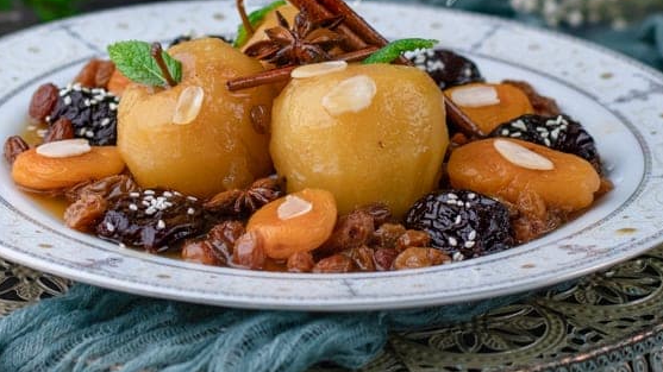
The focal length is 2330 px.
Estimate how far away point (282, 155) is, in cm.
71.9
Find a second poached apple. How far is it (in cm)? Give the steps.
Position in the image: (361, 133)
Edges: (271, 125), (448, 143)
Size in the image = sqrt((448 - 271)**2 + (143 - 125)**2) = 178 px
Physical size ~ 5.4 cm
Depth = focal length * physical size / size in the image = 2330 * 5.4 / 178 = 70.7 cm
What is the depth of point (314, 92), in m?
0.710
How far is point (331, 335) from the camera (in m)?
0.655
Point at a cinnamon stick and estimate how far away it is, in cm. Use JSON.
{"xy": [337, 6], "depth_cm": 74.4}
